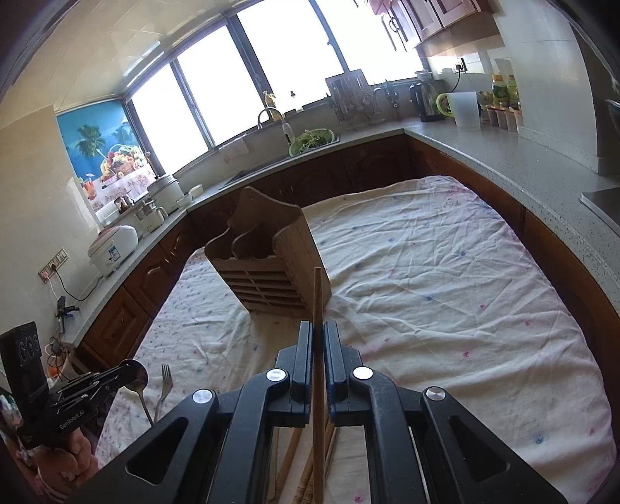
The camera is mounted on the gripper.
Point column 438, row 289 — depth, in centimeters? 28.5 centimeters.
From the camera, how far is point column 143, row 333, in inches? 37.0 inches.
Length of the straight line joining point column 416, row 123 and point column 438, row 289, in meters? 1.120 meters.
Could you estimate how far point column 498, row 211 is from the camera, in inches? 16.1 inches.
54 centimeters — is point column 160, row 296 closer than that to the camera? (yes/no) No.
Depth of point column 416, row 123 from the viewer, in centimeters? 100.6 centimeters.
